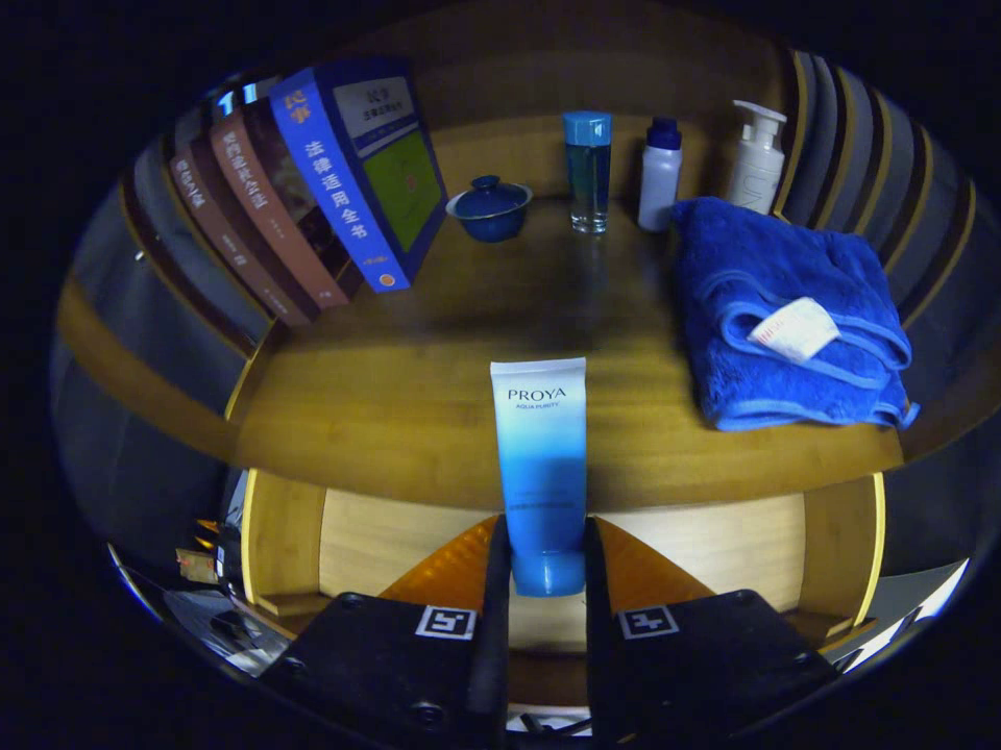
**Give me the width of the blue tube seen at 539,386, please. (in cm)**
3.1 centimeters

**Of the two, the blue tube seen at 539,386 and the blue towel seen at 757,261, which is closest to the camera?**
The blue tube

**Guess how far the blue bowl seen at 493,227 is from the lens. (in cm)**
26.7 centimeters

